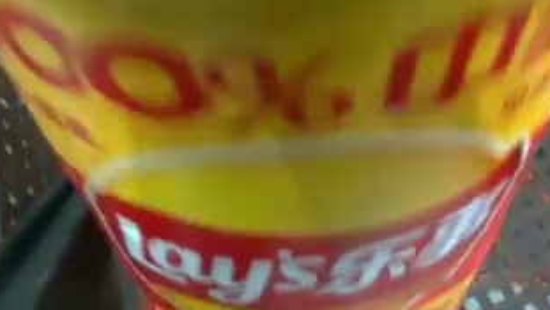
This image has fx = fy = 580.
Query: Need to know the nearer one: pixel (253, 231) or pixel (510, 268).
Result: Pixel (253, 231)
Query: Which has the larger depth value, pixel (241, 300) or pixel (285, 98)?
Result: Pixel (241, 300)
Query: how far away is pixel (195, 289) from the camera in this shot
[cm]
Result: 7.6 cm
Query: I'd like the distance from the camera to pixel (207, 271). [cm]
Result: 7.0 cm
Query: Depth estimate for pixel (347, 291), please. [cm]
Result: 7.1 cm
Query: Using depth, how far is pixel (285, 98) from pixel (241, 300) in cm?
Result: 3.6 cm
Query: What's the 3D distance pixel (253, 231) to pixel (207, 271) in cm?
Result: 1.3 cm
